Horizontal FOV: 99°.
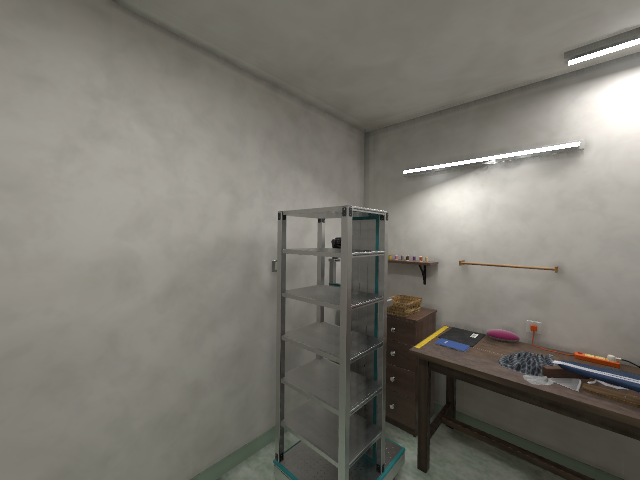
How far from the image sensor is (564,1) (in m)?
1.243

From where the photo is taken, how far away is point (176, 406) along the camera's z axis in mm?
1507

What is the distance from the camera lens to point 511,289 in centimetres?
197.5

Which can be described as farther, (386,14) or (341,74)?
(341,74)

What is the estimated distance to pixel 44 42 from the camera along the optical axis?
3.636ft

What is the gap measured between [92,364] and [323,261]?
4.330 ft

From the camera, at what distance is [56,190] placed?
1141mm

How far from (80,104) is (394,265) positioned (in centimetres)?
240.9

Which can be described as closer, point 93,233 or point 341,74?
point 93,233

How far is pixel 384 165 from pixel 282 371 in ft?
6.678

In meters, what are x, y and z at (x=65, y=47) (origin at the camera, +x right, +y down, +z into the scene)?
(-1.082, -0.819, 1.154)

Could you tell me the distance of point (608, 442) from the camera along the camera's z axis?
164.6 centimetres

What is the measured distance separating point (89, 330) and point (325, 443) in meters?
1.297

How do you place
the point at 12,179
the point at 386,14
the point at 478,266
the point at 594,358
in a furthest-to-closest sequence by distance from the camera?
the point at 478,266 > the point at 594,358 > the point at 386,14 > the point at 12,179

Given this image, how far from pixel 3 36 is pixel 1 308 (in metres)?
1.033

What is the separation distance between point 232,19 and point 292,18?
30.4 centimetres

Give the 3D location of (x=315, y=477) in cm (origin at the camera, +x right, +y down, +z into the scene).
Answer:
(-2.6, 135.0, 154.3)

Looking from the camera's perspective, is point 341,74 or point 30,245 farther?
point 341,74

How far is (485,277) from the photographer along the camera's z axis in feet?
6.844

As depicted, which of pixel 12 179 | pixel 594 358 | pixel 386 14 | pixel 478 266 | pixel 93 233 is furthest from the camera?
pixel 478 266

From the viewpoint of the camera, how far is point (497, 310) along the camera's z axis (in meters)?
2.033

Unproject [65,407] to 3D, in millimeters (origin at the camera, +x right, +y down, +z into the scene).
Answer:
(-1099, 724, 1173)

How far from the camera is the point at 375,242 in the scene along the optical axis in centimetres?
162.6
